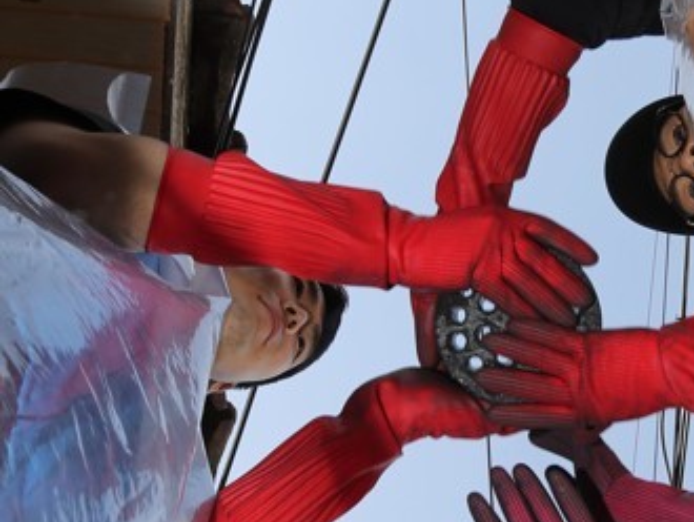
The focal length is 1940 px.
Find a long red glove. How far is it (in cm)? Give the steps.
Position in the image: (362, 234)
Endpoints: (156, 201), (585, 289)
Span in the image = sqrt((585 - 156)^2 + (289 - 201)^2) = 438 px
Physical span ≈ 39.9 cm
Distance from the camera = focal length * physical span / span in the image = 1940 * 39.9 / 438 = 176.7 cm
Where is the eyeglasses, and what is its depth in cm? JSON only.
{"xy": [671, 150], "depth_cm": 196.4}
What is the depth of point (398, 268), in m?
1.775
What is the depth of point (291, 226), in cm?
176.4
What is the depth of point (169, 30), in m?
2.282
